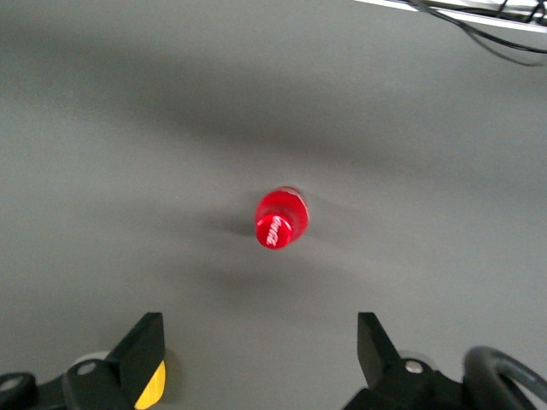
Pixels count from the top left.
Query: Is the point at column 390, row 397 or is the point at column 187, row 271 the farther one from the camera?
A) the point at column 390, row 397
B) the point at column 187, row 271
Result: B
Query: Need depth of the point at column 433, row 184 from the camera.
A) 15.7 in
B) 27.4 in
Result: A
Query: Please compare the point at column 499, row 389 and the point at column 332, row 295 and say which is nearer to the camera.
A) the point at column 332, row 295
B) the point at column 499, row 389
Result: B
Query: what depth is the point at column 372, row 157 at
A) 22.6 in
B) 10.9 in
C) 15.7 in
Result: C
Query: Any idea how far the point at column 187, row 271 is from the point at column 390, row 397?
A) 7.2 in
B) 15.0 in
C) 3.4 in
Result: B
